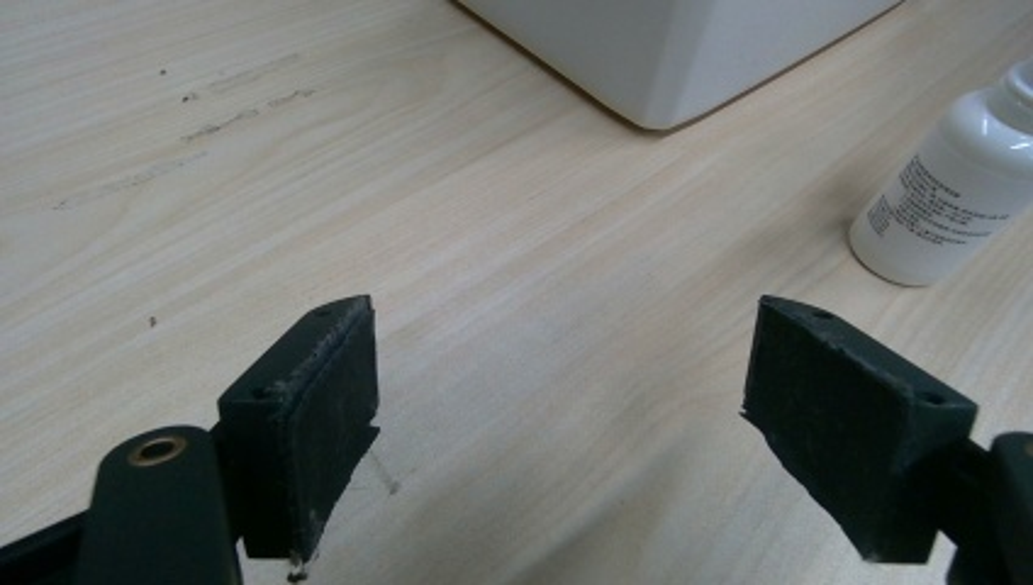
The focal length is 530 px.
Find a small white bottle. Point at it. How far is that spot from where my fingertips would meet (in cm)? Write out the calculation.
Where the fingertips would meet: at (561, 328), depth: about 11.4 cm
Small white bottle: at (958, 188), depth: about 13.7 cm
Forward = object depth - fingertip depth = 13.7 - 11.4 = 2.3 cm
Right of the fingertips: about 10.6 cm
Down from the fingertips: about -3.5 cm
Total distance = sqrt(forward^2 + right^2 + down^2) = sqrt(2.3^2 + 10.6^2 + (-3.5)^2) = 11.4 cm
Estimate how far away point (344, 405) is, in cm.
8.4
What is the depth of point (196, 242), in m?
0.169
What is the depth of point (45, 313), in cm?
15.3
